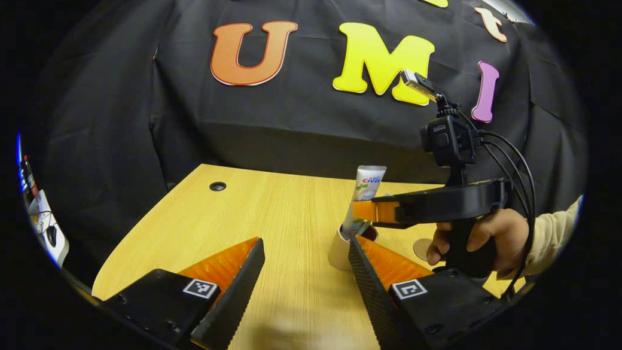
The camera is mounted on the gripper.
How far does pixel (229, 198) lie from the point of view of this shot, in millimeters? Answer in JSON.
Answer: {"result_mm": 490}
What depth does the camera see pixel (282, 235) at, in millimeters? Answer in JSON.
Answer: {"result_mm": 411}
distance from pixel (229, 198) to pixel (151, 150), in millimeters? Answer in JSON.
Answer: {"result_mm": 365}
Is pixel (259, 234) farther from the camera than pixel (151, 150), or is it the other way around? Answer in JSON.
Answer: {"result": "pixel (151, 150)"}
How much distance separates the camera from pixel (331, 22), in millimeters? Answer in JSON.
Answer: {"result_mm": 423}
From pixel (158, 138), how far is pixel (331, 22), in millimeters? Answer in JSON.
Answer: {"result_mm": 738}
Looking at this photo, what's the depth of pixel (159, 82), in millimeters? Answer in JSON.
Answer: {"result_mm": 417}
